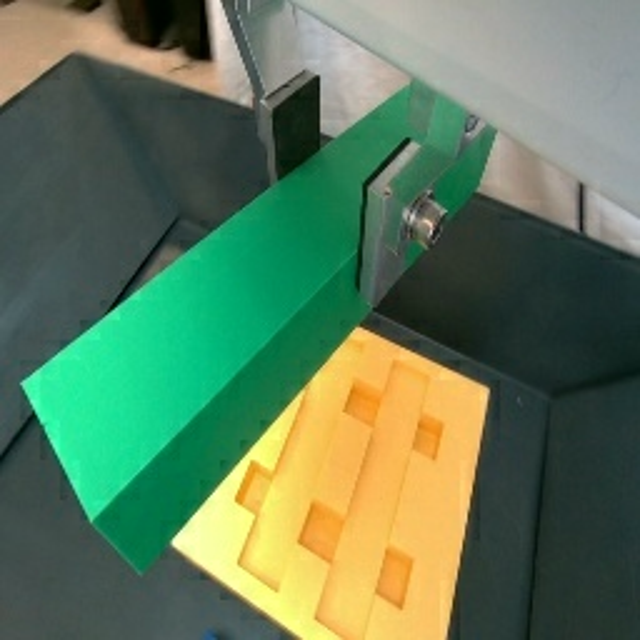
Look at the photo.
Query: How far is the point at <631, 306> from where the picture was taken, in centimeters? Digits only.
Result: 36.2
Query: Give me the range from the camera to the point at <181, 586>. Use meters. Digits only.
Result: 0.368
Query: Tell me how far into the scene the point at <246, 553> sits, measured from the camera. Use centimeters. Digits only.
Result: 33.9
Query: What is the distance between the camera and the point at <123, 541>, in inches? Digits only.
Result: 4.0
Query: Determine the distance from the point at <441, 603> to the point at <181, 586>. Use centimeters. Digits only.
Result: 23.6
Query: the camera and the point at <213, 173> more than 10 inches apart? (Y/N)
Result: Y
